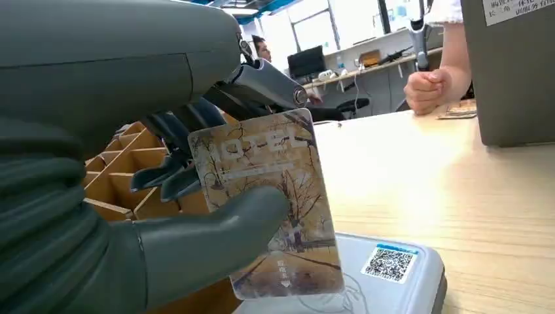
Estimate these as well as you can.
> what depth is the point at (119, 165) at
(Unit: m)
0.219 m.
